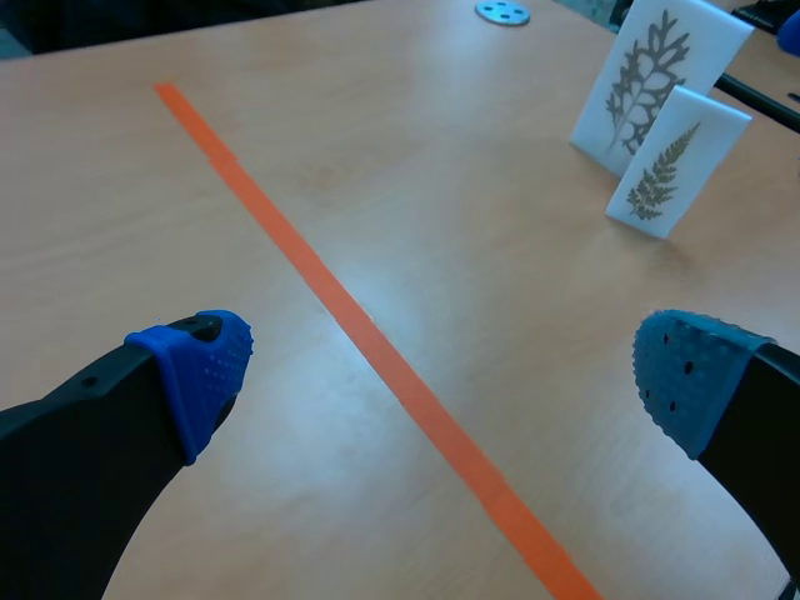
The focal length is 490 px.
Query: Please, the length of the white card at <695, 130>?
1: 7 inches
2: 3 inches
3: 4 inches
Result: 3: 4 inches
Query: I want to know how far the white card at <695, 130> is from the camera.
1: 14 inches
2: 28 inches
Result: 1: 14 inches
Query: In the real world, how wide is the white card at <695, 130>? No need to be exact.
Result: 2 inches.
